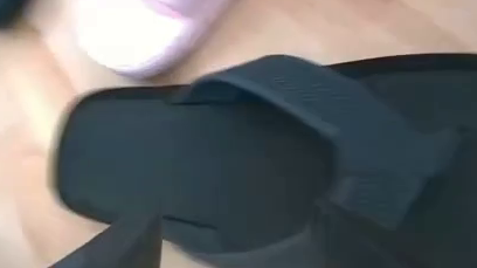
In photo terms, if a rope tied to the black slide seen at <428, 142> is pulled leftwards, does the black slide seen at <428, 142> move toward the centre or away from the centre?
toward the centre
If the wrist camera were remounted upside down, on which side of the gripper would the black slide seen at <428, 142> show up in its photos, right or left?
left
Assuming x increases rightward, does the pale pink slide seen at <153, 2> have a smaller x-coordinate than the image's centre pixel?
yes
